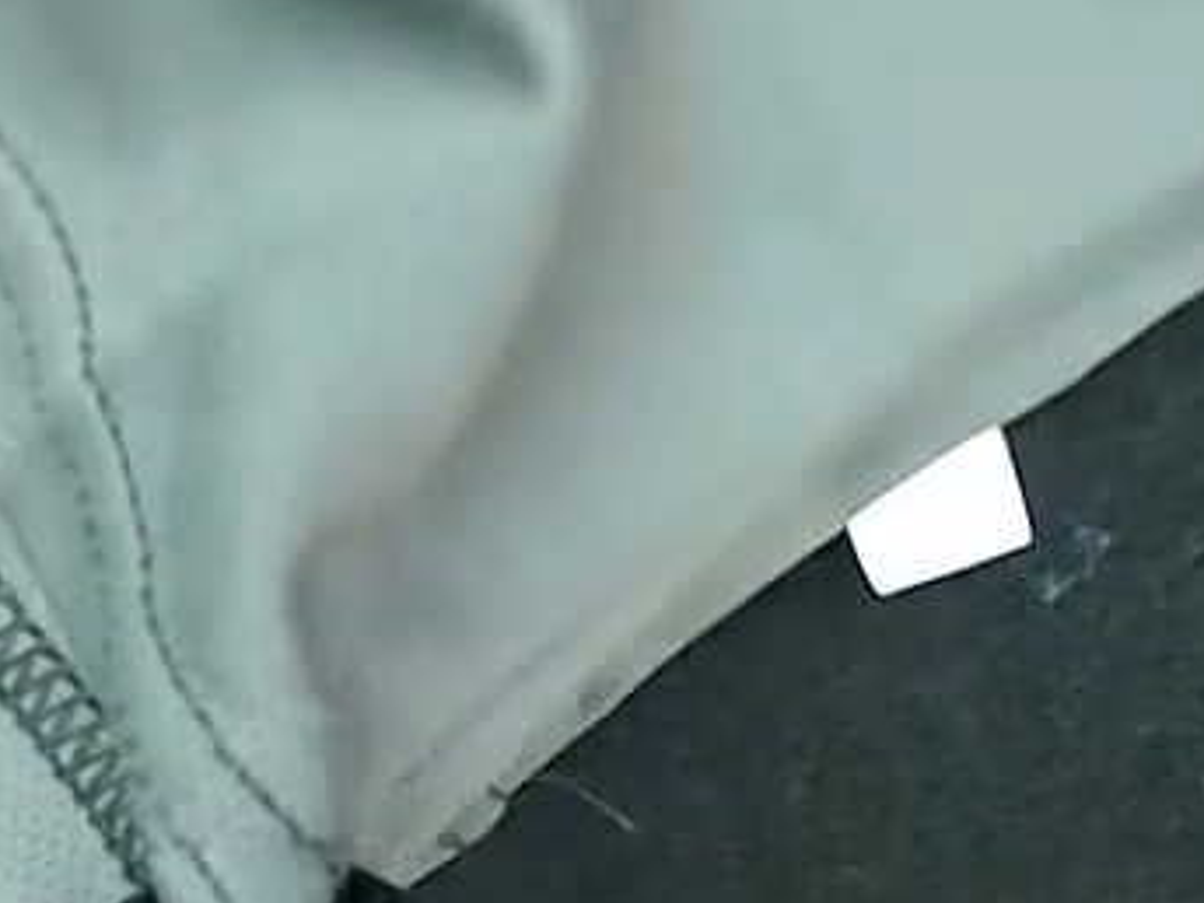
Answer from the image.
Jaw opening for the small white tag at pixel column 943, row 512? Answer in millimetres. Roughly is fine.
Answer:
16
